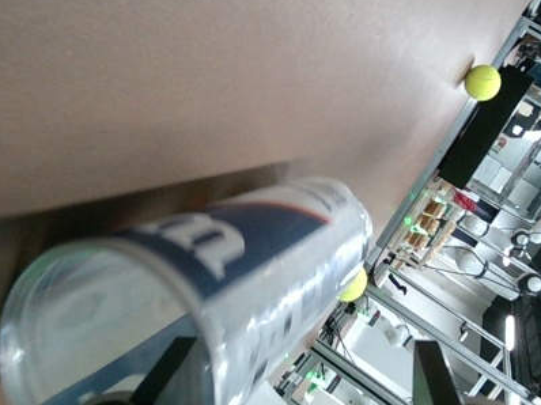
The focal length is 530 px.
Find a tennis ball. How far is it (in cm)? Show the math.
Location: (481, 80)
Edge pixels: (470, 95), (495, 70)
Size in the image = √((495 − 470)² + (95 − 70)²) = 35 px
Physical size ≈ 6.1 cm
Depth = focal length × physical size / size in the image = 530 × 6.1 / 35 = 92.4 cm
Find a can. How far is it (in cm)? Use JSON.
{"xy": [241, 275], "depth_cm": 17.3}
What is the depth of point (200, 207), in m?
0.24
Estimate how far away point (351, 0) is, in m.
0.26
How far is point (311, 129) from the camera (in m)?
0.33
